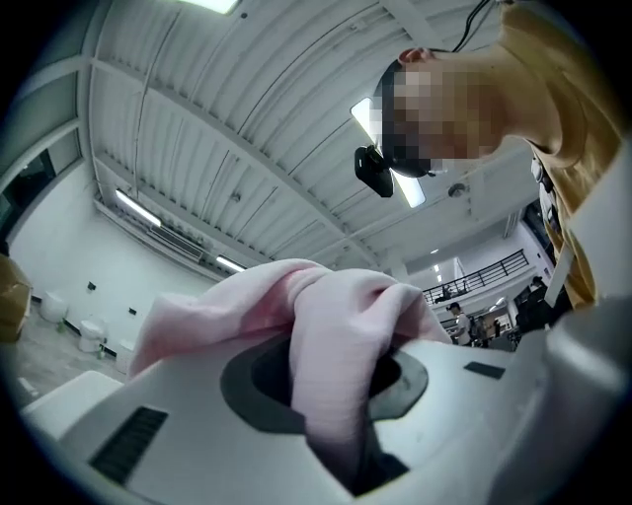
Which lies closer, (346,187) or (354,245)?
(346,187)

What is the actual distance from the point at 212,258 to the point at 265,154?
299.1cm

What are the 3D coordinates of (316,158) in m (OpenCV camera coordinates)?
(-0.039, -1.020, 1.468)

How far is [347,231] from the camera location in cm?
218.5

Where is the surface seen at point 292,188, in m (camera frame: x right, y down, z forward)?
(-0.301, -0.699, 1.565)

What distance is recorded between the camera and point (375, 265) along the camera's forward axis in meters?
2.647

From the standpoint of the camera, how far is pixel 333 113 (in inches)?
43.52

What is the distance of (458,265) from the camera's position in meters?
5.986

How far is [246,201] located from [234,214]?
1.240 ft

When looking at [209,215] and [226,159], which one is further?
[209,215]

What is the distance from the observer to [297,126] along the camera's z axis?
1.211 meters

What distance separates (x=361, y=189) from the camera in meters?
1.742

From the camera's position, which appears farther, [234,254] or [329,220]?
[234,254]

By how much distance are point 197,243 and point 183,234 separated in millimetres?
362

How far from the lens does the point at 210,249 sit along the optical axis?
9.513ft

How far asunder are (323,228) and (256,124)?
1.622 meters

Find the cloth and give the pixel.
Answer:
(340,336)

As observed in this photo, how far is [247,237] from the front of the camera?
2.549 metres
